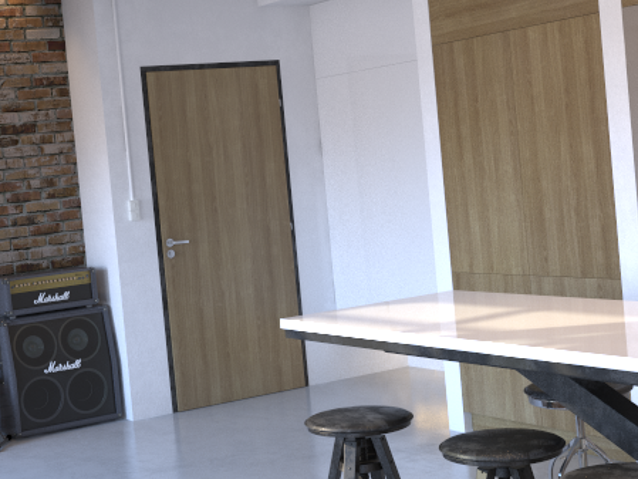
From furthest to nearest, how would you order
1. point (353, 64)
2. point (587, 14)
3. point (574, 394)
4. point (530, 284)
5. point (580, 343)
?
1. point (353, 64)
2. point (530, 284)
3. point (587, 14)
4. point (574, 394)
5. point (580, 343)

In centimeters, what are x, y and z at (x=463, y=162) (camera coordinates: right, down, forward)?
(72, -38, 637)

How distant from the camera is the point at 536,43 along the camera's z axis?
19.3ft

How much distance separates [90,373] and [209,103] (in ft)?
5.98

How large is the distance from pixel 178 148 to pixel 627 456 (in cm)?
331

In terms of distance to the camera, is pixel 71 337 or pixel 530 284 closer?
pixel 530 284

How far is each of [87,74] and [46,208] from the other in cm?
87

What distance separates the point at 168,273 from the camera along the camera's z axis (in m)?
7.66

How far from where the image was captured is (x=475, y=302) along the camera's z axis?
4652 mm

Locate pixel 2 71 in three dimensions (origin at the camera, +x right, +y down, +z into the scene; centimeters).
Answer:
(-193, -102, 754)

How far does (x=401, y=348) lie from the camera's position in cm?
407

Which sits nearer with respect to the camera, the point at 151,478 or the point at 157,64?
the point at 151,478

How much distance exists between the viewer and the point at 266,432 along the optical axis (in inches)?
274

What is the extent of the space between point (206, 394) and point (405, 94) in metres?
2.21

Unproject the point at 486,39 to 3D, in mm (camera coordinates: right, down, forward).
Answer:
(800, -964, 6139)

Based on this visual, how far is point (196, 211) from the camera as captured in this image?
7.78 metres

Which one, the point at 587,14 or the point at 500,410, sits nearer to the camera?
the point at 587,14

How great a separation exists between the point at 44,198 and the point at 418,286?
235 centimetres

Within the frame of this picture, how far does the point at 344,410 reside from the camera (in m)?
4.28

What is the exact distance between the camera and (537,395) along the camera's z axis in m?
4.30

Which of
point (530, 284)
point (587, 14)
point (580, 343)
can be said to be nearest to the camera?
point (580, 343)

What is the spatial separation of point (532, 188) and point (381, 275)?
208 cm

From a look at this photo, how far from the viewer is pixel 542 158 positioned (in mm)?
5932
